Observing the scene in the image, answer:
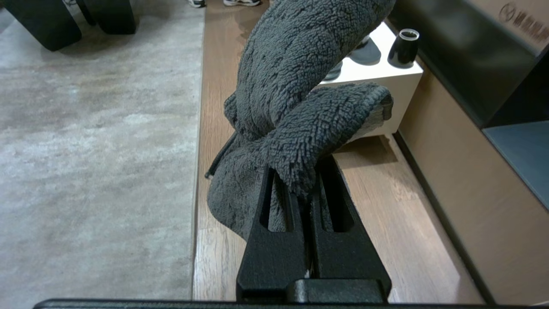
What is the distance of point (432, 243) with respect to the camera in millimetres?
955

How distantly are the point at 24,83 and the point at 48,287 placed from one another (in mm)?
1267

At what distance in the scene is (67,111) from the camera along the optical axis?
1.409 m

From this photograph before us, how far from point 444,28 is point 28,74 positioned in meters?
2.132

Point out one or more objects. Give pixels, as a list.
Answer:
- dark grey fluffy cloth [296, 85]

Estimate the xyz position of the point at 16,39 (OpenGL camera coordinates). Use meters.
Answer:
(-1.740, 0.752, -1.862)

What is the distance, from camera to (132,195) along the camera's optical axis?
1.097 m

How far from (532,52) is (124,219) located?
132.7cm

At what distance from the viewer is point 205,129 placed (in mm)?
1324

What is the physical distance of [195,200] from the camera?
3.533 feet

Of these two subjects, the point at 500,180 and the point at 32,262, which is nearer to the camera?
the point at 500,180

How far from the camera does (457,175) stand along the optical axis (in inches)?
34.70

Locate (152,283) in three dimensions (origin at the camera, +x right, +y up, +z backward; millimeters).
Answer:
(-390, -431, -884)

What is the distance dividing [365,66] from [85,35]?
1.938 meters

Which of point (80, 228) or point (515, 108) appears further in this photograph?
point (80, 228)

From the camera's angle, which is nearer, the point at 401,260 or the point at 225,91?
the point at 401,260

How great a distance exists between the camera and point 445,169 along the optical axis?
3.075ft

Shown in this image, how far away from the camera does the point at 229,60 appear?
1684mm
